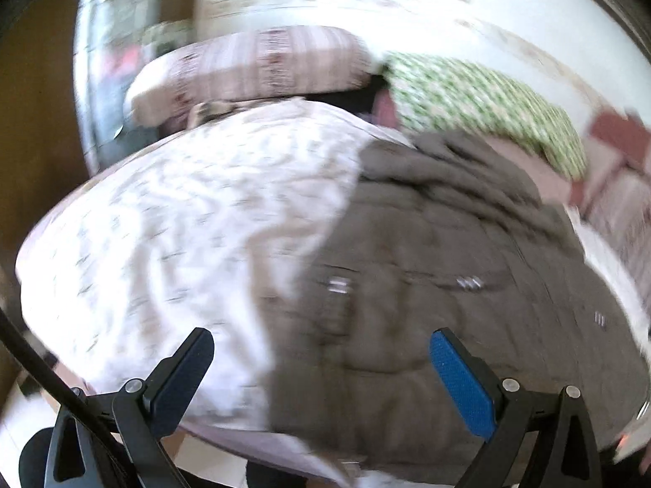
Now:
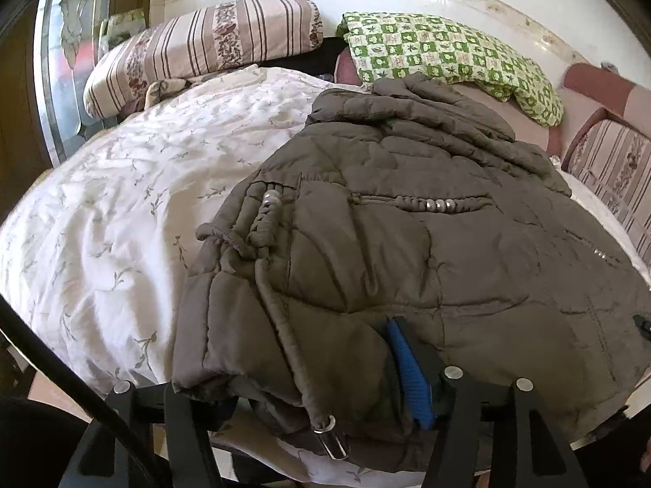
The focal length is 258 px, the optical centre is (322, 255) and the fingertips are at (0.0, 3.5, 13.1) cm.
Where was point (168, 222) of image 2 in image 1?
[251, 284]
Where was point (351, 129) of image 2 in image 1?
[398, 194]
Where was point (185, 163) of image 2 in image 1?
[250, 213]
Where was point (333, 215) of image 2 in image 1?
[388, 300]
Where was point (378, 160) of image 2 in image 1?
[422, 235]
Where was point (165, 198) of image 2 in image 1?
[242, 257]
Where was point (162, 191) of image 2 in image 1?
[236, 246]
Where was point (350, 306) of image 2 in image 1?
[399, 369]
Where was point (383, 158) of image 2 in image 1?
[425, 233]
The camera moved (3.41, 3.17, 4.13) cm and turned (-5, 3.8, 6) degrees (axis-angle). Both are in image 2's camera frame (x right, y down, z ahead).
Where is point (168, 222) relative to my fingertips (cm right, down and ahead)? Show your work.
In image 1: (251, 284)
Lens distortion: too large to triangulate
Depth by eye ≈ 14.2 cm
Right of the camera ≈ -9.8 cm
Down from the camera ≈ -2.1 cm
Offset = (right, down, depth) - fingertips = (-9.8, -2.1, 14.2) - (0.0, 3.5, 13.1) = (-9.8, -5.6, 1.1) cm
Would the fingertips close on that exact spot? no
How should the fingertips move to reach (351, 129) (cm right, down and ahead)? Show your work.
In image 1: (398, 194)
Lens distortion: too large to triangulate
Depth by eye ≈ 27.2 cm
Right of the camera ≈ 3.4 cm
Down from the camera ≈ -14.7 cm
Offset = (right, down, depth) - fingertips = (3.4, -14.7, 27.2) - (0.0, 3.5, 13.1) = (3.4, -18.2, 14.1) cm
Would the fingertips close on that exact spot? no
